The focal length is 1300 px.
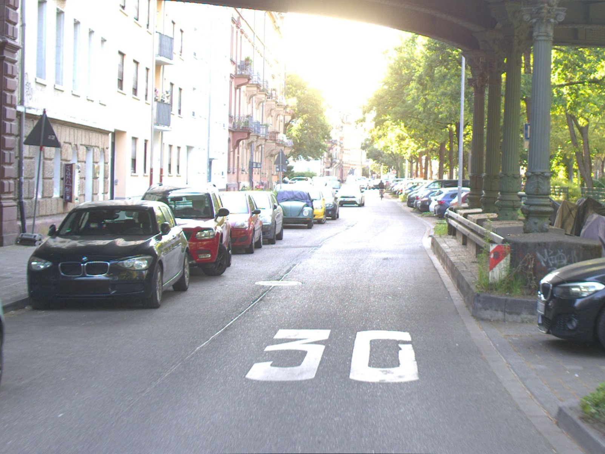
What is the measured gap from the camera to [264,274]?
2395 centimetres

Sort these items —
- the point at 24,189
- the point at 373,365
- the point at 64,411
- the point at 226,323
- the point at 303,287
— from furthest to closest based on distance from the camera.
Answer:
the point at 24,189
the point at 303,287
the point at 226,323
the point at 373,365
the point at 64,411

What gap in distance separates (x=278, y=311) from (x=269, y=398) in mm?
7185

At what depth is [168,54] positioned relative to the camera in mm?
51147

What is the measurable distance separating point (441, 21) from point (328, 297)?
12.1m

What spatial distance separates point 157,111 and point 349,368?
3863 cm

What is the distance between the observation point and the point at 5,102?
27.3 metres

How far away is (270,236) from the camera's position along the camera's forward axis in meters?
33.0

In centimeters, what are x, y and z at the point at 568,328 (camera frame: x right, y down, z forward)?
(260, 98, 1263)

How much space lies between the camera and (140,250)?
17.2 metres

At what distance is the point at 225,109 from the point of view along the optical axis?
74116 millimetres

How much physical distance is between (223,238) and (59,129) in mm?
7497

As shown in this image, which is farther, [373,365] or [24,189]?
[24,189]

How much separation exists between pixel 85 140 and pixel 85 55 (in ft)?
7.63

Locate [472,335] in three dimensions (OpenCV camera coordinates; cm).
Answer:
(193, 122, 1467)

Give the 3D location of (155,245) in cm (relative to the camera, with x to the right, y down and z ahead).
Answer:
(-198, 25, 1757)

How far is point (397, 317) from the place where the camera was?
1651 cm

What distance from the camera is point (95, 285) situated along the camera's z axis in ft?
55.2

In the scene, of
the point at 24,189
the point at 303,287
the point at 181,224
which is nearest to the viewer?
the point at 181,224

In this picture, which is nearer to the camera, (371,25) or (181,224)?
(181,224)

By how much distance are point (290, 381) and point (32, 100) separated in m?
19.5

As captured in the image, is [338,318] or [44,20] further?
[44,20]

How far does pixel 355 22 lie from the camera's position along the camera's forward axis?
2838cm
